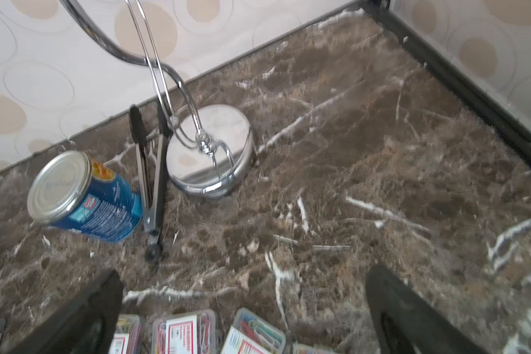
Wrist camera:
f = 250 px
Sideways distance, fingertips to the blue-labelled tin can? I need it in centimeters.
Left: 18.7 cm.
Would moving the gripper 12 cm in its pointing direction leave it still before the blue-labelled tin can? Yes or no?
Yes.
